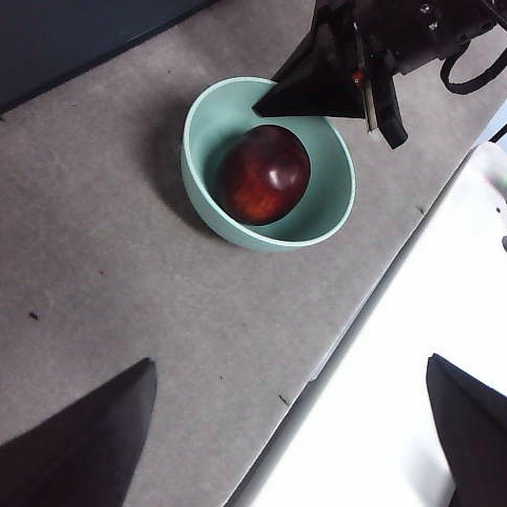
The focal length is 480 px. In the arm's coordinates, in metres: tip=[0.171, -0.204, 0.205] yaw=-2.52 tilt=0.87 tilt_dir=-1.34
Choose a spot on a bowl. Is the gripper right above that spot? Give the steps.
Bowl: at (220, 115)
Spot straight below the gripper: (162, 429)
Error right in the picture ≈ 0.010 m
Error up in the picture ≈ 0.197 m
Picture right, in the arm's axes = (cos(yaw), sin(yaw)) = (cos(-2.52), sin(-2.52)) = (-0.813, -0.582)
Picture up, in the arm's axes = (-sin(yaw), cos(yaw)) = (0.582, -0.813)
Move = error right × picture right + error up × picture up = 0.010 × (-0.813, -0.582) + 0.197 × (0.582, -0.813) = (0.107, -0.166) m
Goal = tip + move = (0.171, -0.204) + (0.107, -0.166) = (0.278, -0.370) m
Length of the move = √(0.107² + (-0.166)²) = 0.197 m
Lined up (within 0.02 m)? 0.197 ≥ 0.02, so no
